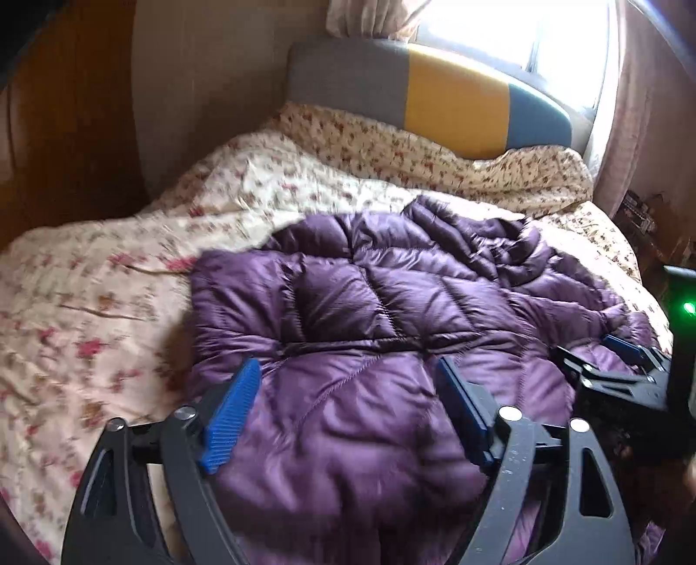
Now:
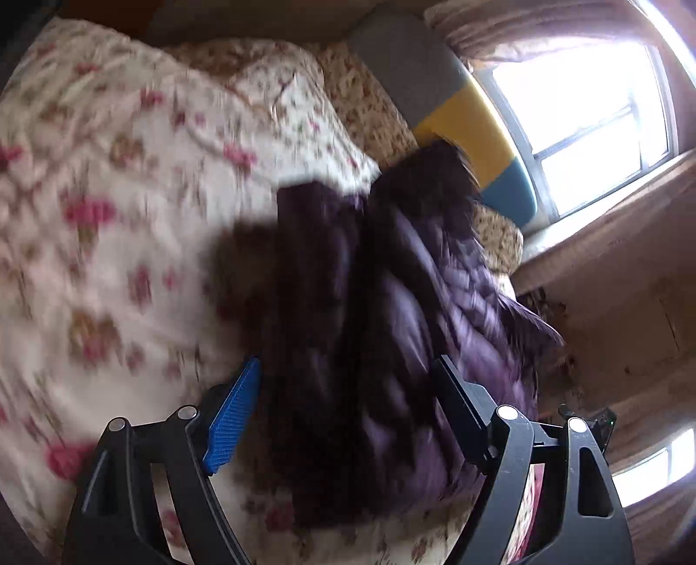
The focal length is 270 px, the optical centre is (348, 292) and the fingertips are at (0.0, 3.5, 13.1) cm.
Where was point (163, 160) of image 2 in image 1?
[126, 299]
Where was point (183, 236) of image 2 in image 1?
[143, 342]
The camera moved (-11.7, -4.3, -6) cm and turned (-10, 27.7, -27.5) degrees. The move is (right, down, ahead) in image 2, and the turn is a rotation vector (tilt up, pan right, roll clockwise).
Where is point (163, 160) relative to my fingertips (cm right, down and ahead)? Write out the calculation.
Same point in image 1: (126, 299)
Lens distortion: too large to triangulate
Estimated depth ~ 12.4 cm
Right of the camera ~ -11.5 cm
Down from the camera ~ -8.2 cm
Offset = (right, down, depth) - fingertips = (-11.5, -8.2, 12.4) - (0.0, 3.5, 13.1) = (-11.5, -11.7, -0.7) cm
Would the fingertips close on that exact spot? no
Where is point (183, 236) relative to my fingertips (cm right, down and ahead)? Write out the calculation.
Same point in image 1: (143, 342)
Lens distortion: too large to triangulate
Estimated depth ~ 12.6 cm
Right of the camera ~ -9.1 cm
Down from the camera ~ -3.1 cm
Offset = (right, down, depth) - fingertips = (-9.1, -3.1, 12.6) - (0.0, 3.5, 13.1) = (-9.1, -6.6, -0.5) cm
Would the fingertips close on that exact spot? no
